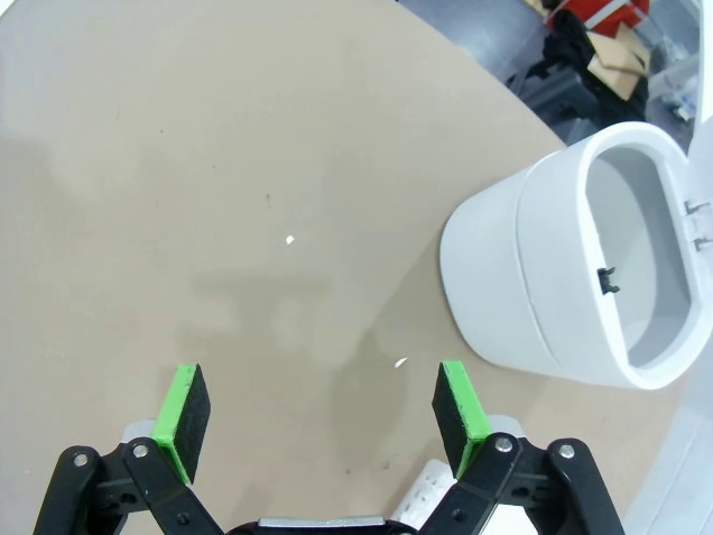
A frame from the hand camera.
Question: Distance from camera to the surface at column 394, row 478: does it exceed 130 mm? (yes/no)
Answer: yes

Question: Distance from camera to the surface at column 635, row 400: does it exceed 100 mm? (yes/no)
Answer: yes

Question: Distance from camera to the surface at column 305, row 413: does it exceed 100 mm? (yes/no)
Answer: yes

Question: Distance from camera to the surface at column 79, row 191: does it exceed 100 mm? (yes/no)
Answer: yes

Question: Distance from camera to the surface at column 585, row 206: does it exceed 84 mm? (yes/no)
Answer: yes

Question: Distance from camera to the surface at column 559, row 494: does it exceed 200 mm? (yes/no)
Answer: no

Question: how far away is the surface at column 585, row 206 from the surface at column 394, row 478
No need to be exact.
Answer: 210 mm

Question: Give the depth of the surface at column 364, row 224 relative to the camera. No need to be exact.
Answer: 265 mm

